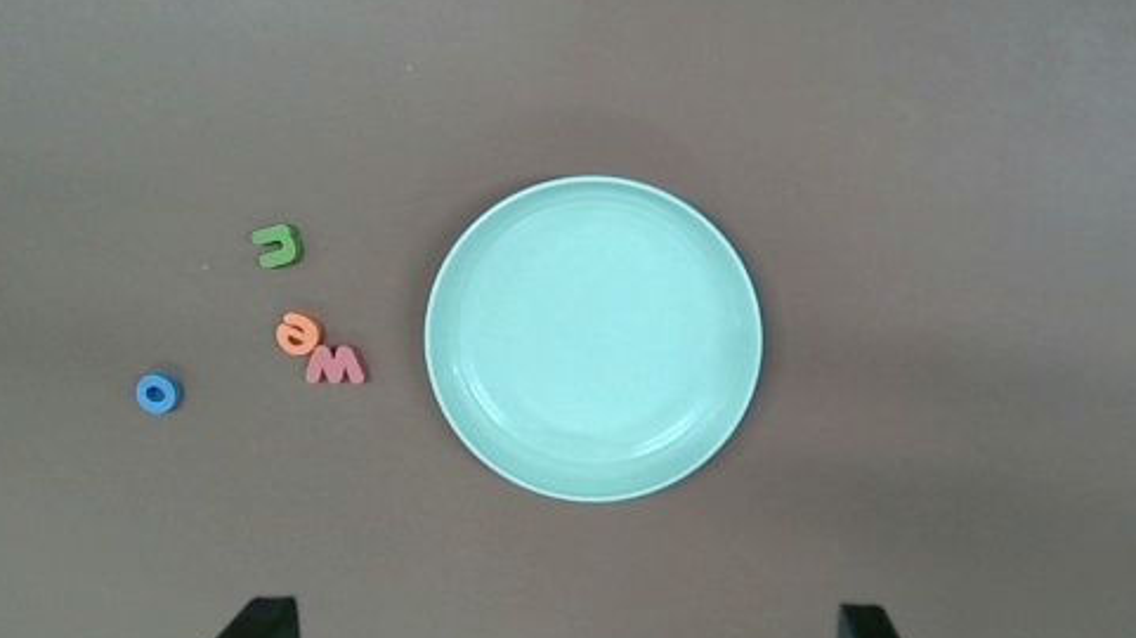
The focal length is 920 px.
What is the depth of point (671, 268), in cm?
54.9
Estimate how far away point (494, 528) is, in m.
0.592
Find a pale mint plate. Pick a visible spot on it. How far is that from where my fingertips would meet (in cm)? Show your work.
Where the fingertips would meet: pixel (576, 624), depth: about 16.4 cm
Pale mint plate: pixel (591, 317), depth: about 55.8 cm
Ahead = object depth - fingertip depth = 55.8 - 16.4 = 39.4 cm
Right of the fingertips: about -1.7 cm
Down from the fingertips: about -4.4 cm
Straight-line distance = sqrt(ahead^2 + right^2 + down^2) = sqrt(39.4^2 + (-1.7)^2 + (-4.4)^2) = 39.7 cm
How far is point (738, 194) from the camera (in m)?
0.549
